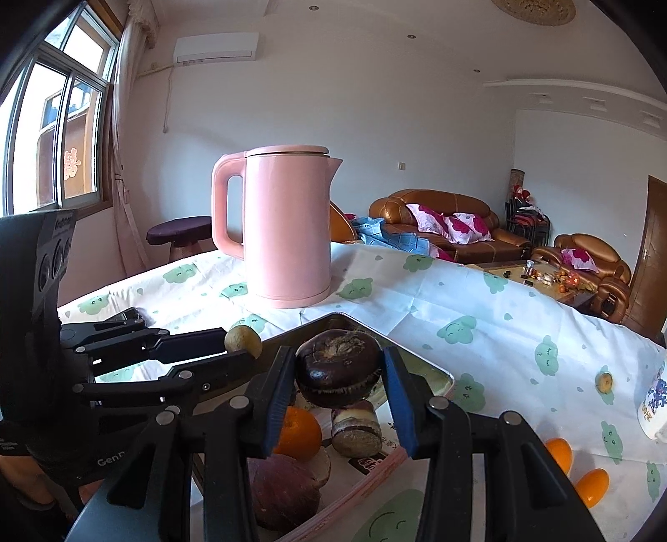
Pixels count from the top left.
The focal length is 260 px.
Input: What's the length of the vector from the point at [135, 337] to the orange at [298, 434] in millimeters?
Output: approximately 124 mm
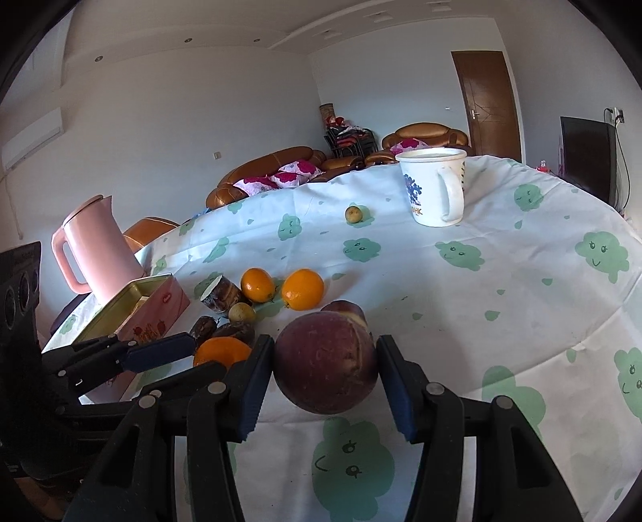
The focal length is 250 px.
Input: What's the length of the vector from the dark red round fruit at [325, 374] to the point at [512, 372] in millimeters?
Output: approximately 123 mm
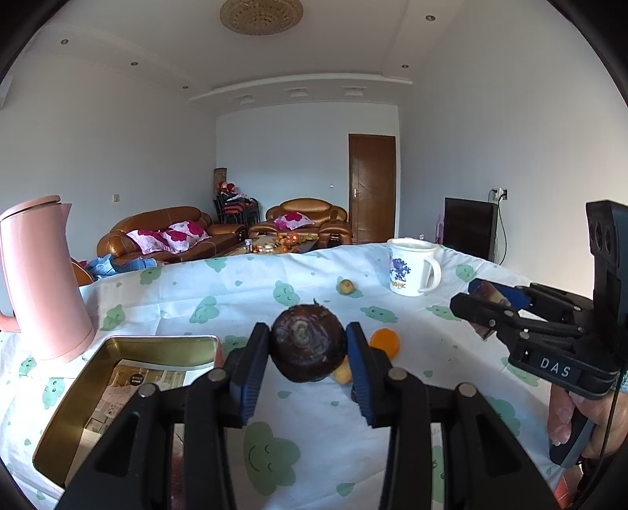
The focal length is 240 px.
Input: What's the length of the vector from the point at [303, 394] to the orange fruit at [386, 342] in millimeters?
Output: approximately 107 mm
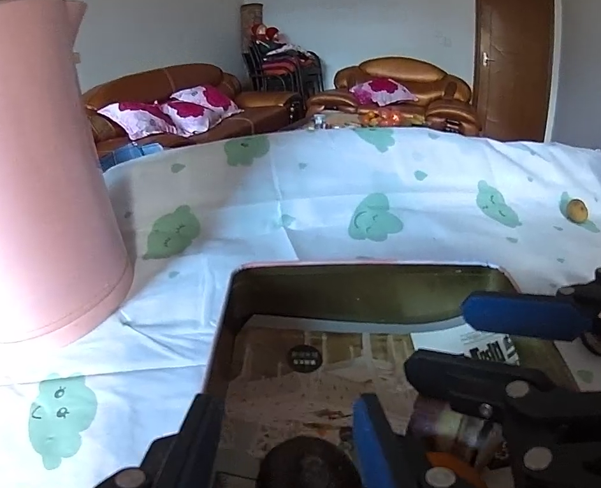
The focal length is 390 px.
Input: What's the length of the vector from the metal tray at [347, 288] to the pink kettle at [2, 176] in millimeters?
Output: approximately 202 mm
